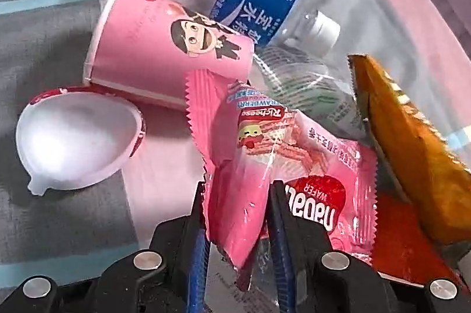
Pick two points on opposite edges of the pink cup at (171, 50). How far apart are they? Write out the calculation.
Real size ~ 5.6 cm
Opposite edges: (146, 102), (191, 11)
Size in the image = sqrt((191 - 146)**2 + (102 - 11)**2) = 102 px
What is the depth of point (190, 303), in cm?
7.0
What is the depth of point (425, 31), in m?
0.352
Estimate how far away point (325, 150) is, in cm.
14.5
